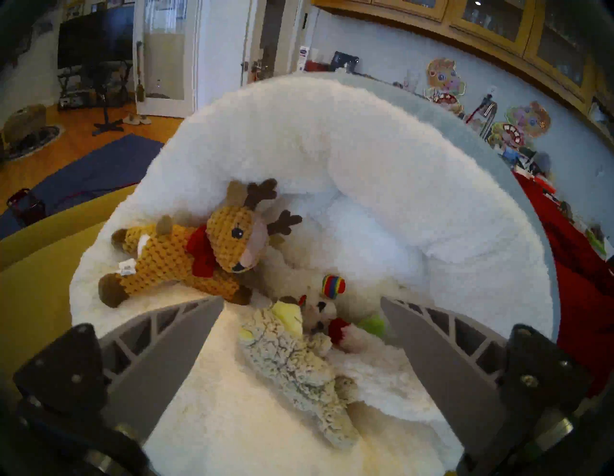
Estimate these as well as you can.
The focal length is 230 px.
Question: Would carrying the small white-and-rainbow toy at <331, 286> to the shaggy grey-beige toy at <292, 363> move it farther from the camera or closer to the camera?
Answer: closer

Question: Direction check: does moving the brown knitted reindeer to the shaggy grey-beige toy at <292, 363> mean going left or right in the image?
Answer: right

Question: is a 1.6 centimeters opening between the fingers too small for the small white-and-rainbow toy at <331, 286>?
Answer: yes

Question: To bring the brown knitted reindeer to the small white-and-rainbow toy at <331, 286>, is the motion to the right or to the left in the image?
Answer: right

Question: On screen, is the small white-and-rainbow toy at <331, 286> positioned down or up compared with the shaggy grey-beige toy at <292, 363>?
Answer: up

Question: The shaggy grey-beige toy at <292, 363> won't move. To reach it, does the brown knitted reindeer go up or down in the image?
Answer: down

